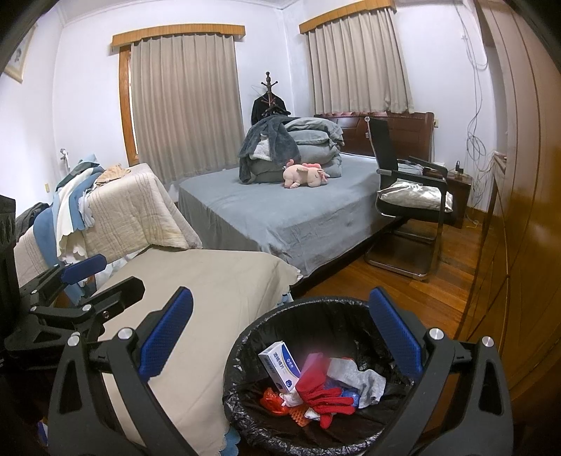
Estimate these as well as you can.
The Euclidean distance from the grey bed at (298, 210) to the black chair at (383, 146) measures 685 millimetres.
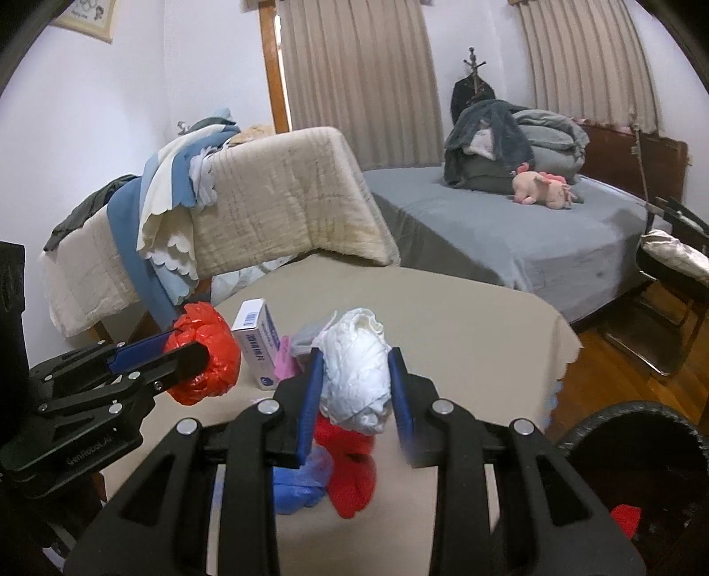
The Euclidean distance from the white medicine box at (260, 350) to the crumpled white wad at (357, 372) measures 208 millimetres.
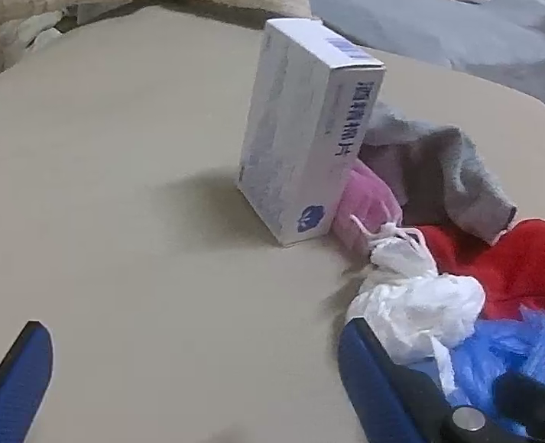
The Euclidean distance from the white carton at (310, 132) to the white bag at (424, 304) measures 88 millimetres.
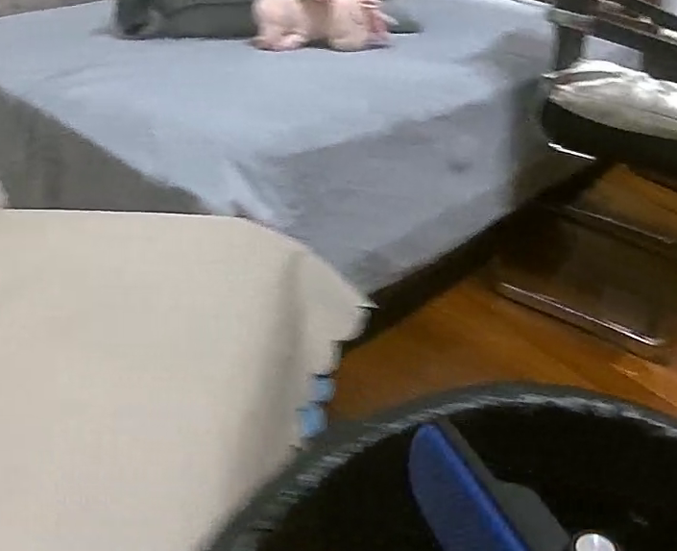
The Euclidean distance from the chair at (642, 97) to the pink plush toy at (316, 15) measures 707 millimetres.
